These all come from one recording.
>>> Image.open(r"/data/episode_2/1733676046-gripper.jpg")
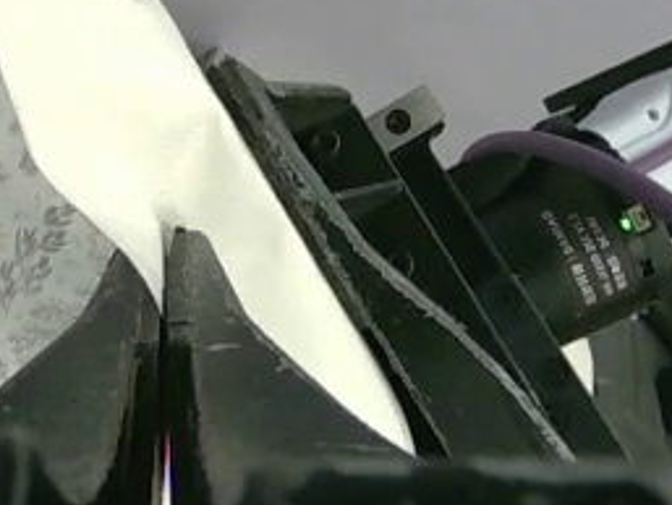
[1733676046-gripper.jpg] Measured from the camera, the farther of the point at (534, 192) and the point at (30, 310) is the point at (30, 310).
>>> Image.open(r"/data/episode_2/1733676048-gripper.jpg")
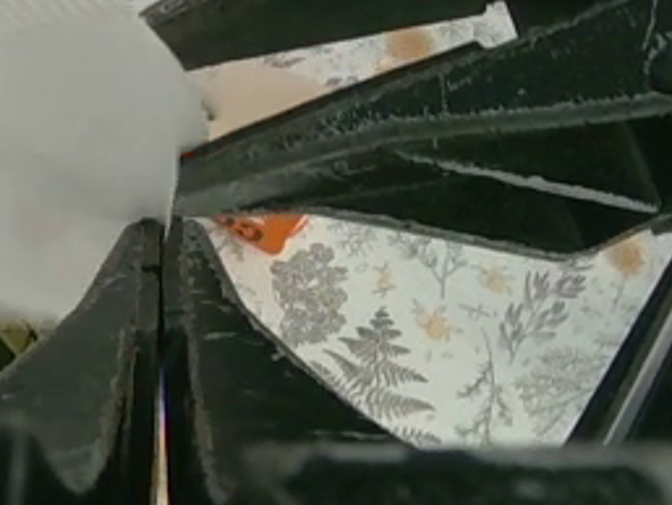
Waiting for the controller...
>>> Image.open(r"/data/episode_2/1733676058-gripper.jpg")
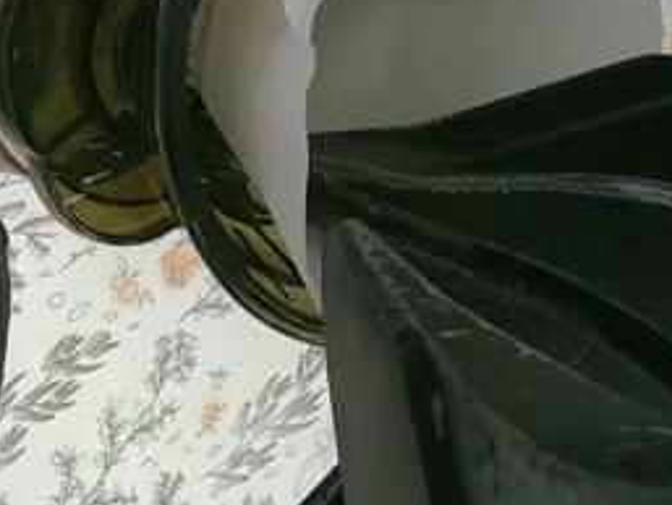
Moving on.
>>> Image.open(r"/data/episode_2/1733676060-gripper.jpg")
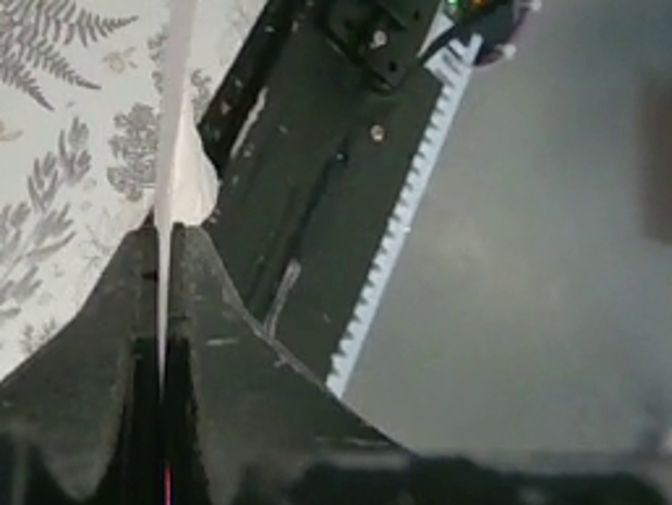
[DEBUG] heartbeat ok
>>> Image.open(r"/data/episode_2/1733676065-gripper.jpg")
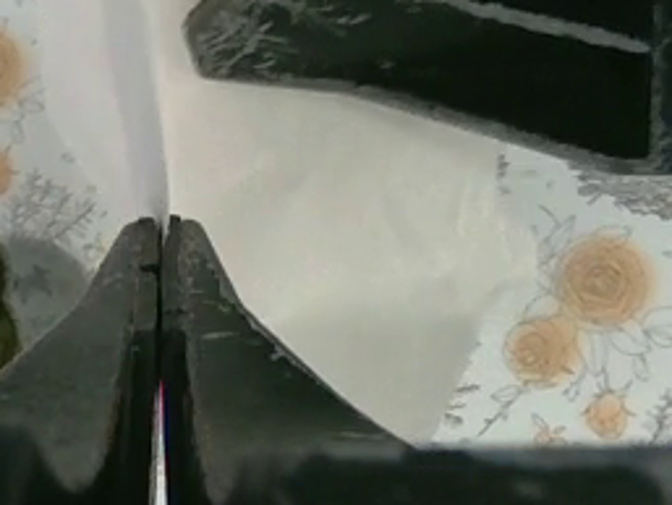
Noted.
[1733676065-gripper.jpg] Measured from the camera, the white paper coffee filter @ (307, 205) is 16 centimetres away.
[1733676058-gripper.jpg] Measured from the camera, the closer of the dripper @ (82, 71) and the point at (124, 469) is the dripper @ (82, 71).
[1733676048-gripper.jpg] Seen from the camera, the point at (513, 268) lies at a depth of 73 centimetres.
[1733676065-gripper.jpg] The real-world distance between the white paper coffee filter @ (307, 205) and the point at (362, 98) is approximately 2 centimetres.
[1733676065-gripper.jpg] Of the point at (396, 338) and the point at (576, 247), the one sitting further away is the point at (576, 247).
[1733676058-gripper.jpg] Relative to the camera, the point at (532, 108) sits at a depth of 18 centimetres.
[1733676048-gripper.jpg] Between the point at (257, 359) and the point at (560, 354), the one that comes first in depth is the point at (257, 359).
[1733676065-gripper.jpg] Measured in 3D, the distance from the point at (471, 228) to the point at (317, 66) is 4 centimetres.
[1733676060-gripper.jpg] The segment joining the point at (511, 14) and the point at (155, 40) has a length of 28 centimetres.
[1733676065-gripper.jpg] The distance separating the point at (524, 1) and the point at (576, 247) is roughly 35 centimetres.
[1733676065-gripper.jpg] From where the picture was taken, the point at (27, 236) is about 49 centimetres away.
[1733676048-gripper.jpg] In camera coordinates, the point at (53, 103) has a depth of 15 centimetres.
